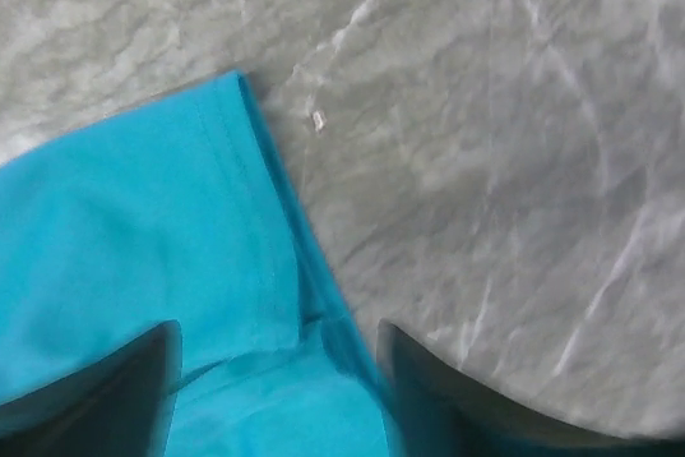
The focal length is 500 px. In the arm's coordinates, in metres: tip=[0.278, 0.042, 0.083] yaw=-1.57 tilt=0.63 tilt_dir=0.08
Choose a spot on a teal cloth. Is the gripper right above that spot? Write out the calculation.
Teal cloth: at (154, 215)
Going straight down, the gripper lands at: (293, 277)
Gap right in the image ≈ -0.060 m
Gap up in the image ≈ 0.026 m
Image right, in the arm's axes = (cos(yaw), sin(yaw)) = (cos(-1.57), sin(-1.57)) = (0.001, -1.000)
Image up, in the arm's axes = (-sin(yaw), cos(yaw)) = (1.000, 0.001)
Move = gap right × image right + gap up × image up = -0.060 × (0.001, -1.000) + 0.026 × (1.000, 0.001) = (0.026, 0.060) m
Target = tip + move = (0.278, 0.042) + (0.026, 0.060) = (0.304, 0.102) m
Distance to move = √(0.026² + 0.060²) = 0.065 m
Lined up (within 0.02 m)? 0.065 ≥ 0.02, so no
